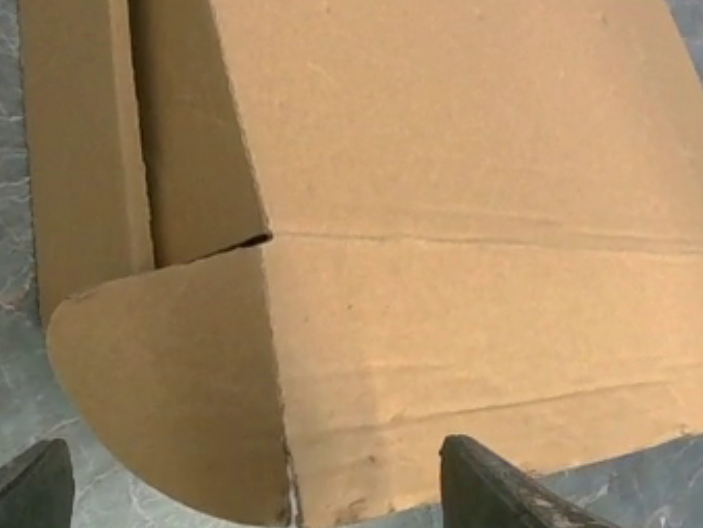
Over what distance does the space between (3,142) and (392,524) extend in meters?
0.20

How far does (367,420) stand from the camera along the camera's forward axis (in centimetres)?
16.9

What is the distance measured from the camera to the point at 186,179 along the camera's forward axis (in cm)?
18.1

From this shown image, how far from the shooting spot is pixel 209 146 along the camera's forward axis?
0.581ft

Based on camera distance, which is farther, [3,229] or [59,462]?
[3,229]

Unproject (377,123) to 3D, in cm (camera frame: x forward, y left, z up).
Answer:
(20.2, -0.6, 3.3)

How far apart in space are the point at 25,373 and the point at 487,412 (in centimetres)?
13.1

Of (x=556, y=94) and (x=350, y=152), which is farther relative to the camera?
(x=556, y=94)

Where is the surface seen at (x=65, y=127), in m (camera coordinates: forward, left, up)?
(0.212, 0.076, 0.036)

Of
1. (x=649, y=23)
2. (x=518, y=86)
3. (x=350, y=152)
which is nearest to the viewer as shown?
(x=350, y=152)

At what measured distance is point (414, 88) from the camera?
22.0 centimetres

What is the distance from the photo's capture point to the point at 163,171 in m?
0.19

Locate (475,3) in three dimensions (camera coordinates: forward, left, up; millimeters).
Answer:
(260, -36, 78)

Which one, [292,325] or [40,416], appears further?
[40,416]

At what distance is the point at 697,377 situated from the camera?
0.893 feet

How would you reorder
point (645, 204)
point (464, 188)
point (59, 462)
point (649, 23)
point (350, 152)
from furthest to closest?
point (649, 23) > point (645, 204) > point (464, 188) > point (350, 152) > point (59, 462)

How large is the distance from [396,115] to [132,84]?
65 mm

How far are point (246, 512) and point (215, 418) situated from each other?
2.0cm

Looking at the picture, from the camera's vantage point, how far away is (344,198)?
183mm

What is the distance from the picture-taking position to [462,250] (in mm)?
206

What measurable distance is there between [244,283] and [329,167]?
3.7 centimetres

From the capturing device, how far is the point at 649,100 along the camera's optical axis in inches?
12.65

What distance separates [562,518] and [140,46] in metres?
0.15
